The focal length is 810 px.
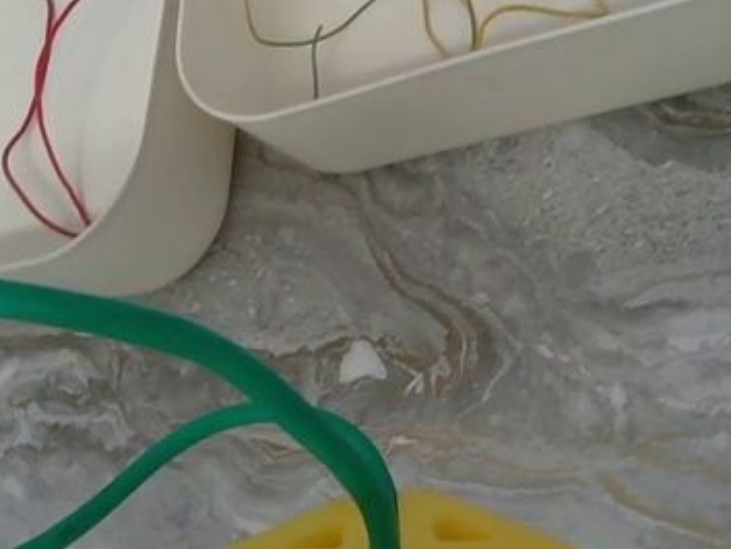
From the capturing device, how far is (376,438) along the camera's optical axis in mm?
323

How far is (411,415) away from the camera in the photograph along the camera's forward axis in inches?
12.58

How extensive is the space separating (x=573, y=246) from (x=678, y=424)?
7.5 centimetres

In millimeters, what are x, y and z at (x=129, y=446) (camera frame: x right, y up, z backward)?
(-110, -80, -381)

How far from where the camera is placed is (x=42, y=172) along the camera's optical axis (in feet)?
1.531

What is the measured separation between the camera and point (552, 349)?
0.986 feet

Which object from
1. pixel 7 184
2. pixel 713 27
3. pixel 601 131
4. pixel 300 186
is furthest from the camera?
pixel 7 184

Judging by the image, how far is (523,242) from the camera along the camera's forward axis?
1.045ft

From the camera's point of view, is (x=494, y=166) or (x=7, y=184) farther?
(x=7, y=184)

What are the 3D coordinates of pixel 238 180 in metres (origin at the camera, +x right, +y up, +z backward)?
(-0.063, 0.047, -0.400)

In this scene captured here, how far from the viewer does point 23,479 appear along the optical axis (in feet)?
1.334

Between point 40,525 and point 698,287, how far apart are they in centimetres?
31.6

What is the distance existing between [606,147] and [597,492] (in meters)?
0.130

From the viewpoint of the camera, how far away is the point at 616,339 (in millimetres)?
290

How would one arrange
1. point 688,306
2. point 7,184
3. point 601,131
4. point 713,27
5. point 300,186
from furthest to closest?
point 7,184 → point 300,186 → point 601,131 → point 688,306 → point 713,27

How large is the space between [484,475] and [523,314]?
62 mm

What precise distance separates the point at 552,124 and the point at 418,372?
115 mm

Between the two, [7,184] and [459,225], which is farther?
[7,184]

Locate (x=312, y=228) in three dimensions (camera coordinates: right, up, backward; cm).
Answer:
(-2.4, 2.2, -36.9)

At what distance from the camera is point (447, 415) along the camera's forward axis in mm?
313

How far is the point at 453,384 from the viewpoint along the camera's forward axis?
1.033 feet

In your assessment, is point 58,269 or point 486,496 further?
point 58,269

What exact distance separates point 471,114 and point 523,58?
0.144ft
